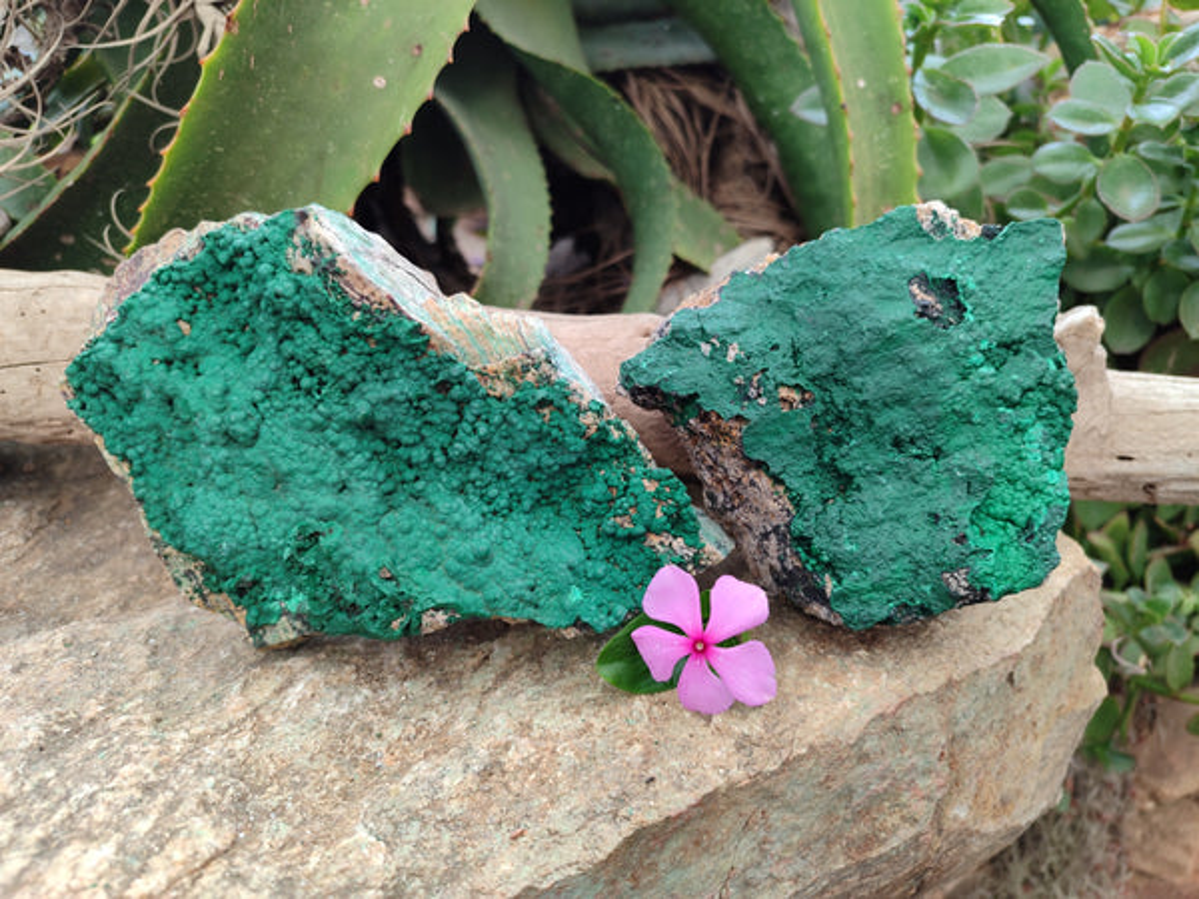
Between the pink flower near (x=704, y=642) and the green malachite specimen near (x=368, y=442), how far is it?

9.9 cm

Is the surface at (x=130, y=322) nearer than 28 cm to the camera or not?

No

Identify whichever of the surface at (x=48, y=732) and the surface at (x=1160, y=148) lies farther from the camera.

The surface at (x=1160, y=148)

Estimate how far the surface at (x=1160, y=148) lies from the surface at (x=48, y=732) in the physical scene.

40.3 cm

